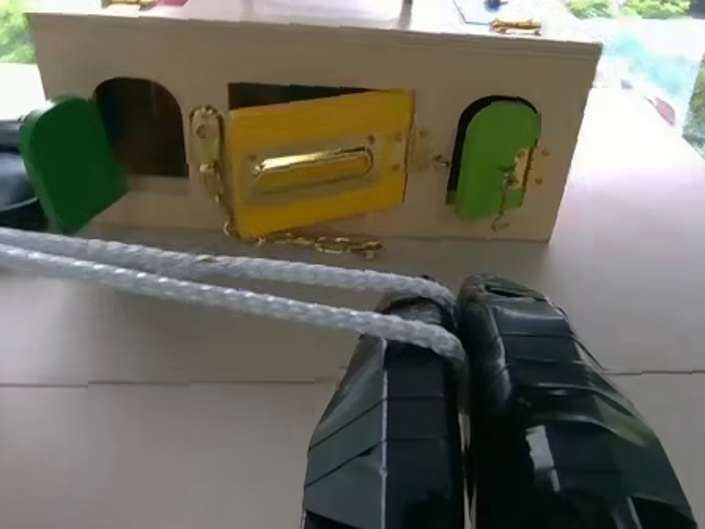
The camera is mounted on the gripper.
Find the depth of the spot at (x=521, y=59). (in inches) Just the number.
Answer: 12.4
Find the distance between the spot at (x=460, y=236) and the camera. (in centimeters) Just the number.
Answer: 37.6
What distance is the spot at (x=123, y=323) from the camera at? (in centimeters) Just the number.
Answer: 30.3
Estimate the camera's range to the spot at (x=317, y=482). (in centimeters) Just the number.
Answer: 6.2
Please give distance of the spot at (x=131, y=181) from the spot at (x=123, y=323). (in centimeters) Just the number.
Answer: 9.1
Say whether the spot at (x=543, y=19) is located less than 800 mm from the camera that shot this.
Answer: Yes.
